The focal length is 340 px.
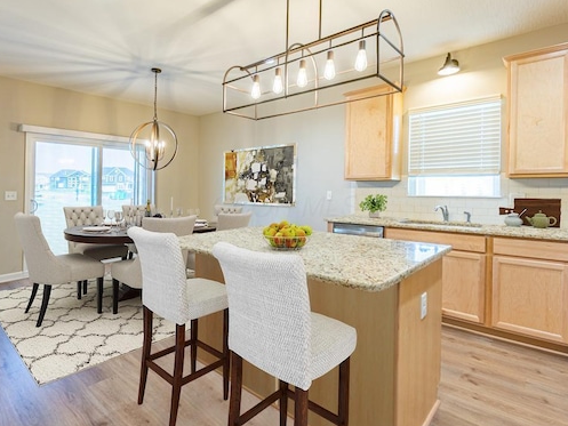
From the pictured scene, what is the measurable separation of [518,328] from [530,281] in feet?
1.28

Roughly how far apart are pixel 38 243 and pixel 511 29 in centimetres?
452

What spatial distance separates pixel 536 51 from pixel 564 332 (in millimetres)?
2205

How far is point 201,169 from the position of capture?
6457 millimetres

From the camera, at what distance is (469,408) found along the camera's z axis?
1.96 metres

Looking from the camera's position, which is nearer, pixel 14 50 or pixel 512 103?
pixel 512 103

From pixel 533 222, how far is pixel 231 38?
3.16m

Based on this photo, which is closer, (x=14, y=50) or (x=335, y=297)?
(x=335, y=297)

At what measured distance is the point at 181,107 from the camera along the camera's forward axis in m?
5.85

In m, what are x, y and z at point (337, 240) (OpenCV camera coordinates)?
(0.35, 0.18, 2.22)

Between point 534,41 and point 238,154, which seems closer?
point 534,41

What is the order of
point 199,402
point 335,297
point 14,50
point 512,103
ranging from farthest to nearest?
point 14,50 → point 512,103 → point 199,402 → point 335,297

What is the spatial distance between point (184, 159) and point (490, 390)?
18.4 feet

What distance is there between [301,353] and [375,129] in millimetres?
3075

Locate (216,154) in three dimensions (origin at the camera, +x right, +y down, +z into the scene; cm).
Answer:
(-122, -106, 612)

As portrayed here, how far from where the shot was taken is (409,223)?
331 cm

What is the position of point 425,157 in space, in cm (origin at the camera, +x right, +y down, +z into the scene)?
(153, -61, 364)

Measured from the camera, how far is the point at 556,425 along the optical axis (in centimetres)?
182

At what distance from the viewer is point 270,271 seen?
1.11m

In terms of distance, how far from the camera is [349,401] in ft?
4.99

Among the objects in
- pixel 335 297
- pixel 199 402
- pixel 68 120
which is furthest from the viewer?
pixel 68 120

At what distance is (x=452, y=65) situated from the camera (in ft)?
10.7

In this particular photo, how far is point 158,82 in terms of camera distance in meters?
4.46
